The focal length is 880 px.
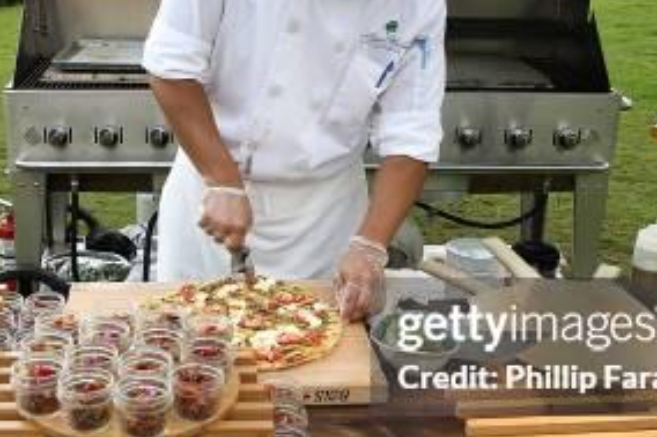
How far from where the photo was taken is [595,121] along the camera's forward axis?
3.48m

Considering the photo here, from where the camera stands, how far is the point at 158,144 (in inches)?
129

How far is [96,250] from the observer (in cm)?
387

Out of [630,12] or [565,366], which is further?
[630,12]

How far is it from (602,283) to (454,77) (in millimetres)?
1555

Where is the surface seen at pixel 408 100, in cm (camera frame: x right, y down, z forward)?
(21, -31, 233)

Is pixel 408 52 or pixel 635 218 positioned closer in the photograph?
pixel 408 52

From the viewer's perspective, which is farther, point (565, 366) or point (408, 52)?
point (408, 52)

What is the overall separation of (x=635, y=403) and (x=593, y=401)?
0.07 meters

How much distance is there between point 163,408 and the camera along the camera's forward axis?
1263 millimetres

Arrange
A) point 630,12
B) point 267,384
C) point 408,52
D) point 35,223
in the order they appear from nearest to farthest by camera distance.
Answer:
point 267,384 < point 408,52 < point 35,223 < point 630,12

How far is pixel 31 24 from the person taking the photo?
346 cm

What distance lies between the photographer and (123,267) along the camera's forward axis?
144 inches

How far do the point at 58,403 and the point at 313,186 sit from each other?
51.1 inches

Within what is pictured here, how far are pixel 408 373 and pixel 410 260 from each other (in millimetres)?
1602

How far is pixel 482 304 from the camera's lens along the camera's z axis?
6.48 ft

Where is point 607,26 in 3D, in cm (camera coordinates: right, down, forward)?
(372, -260, 1217)

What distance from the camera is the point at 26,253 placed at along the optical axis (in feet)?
11.1

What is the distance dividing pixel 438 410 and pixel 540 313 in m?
0.44

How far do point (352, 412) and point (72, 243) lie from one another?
2184 mm

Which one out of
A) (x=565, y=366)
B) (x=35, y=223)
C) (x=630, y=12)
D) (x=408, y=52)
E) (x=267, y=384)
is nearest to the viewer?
(x=267, y=384)

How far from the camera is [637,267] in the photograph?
3080 millimetres

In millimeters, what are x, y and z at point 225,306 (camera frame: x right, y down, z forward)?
(-219, 185, 1850)
